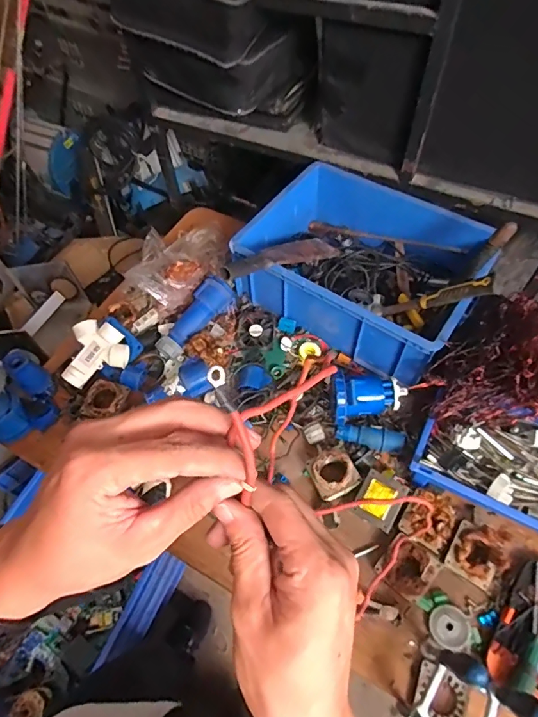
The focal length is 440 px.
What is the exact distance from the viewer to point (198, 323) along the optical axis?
0.979 m

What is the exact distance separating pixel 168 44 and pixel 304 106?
373mm

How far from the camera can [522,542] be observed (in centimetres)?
78.8

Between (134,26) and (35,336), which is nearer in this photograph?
(134,26)

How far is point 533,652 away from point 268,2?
126.4 cm

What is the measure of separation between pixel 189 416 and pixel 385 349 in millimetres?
704

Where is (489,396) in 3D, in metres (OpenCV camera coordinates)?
(0.407, 0.070, 0.811)

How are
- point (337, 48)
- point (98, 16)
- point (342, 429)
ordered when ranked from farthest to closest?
1. point (98, 16)
2. point (337, 48)
3. point (342, 429)

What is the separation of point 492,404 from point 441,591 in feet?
1.111

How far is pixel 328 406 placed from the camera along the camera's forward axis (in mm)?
931

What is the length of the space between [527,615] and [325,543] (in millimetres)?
709

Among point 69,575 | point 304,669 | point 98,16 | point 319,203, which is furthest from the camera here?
point 98,16

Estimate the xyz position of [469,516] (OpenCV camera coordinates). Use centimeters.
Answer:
(37.2, 29.4, 81.2)

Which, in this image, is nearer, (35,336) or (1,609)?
(1,609)

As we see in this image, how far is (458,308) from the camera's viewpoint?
830 mm

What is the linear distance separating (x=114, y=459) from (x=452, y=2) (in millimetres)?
935

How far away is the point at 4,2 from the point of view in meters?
1.374

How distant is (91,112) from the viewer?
2.137 meters

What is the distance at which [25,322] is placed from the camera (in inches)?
55.14

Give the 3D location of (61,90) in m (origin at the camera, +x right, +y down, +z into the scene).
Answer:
(-0.955, -1.235, 2.021)

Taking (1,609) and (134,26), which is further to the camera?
(134,26)

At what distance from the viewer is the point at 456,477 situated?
0.782m

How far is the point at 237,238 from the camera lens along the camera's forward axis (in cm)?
94.7
